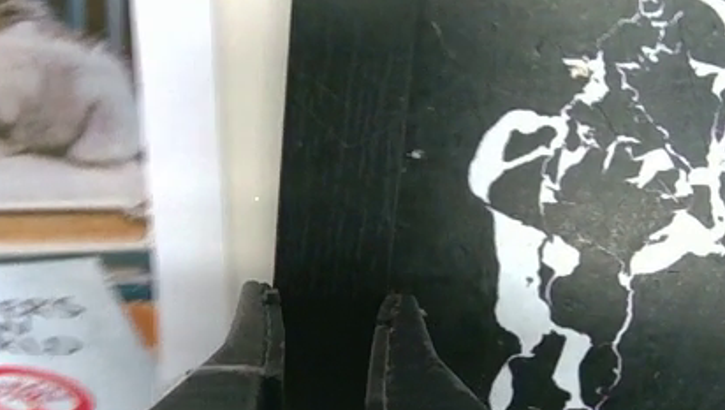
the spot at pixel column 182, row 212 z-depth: 158mm.
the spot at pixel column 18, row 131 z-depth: 157mm.
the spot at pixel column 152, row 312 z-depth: 164mm.
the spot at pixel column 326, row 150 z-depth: 153mm.
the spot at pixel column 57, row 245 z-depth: 162mm.
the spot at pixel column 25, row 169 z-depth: 159mm.
